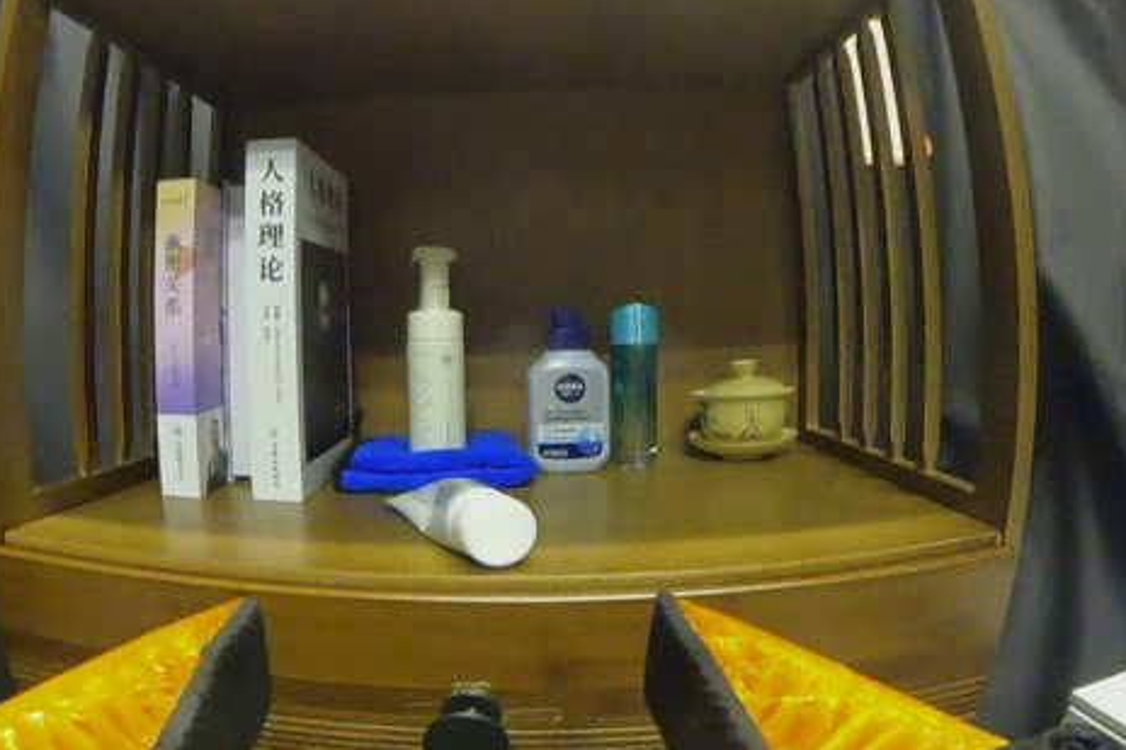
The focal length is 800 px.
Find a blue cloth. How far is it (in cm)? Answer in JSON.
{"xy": [391, 469], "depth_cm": 53.1}
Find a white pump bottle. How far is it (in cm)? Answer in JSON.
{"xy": [435, 324], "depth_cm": 60.1}
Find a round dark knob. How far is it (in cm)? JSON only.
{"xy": [467, 731], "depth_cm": 30.7}
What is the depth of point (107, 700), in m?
0.097
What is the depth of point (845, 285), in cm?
58.0
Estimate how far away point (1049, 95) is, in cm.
101.9
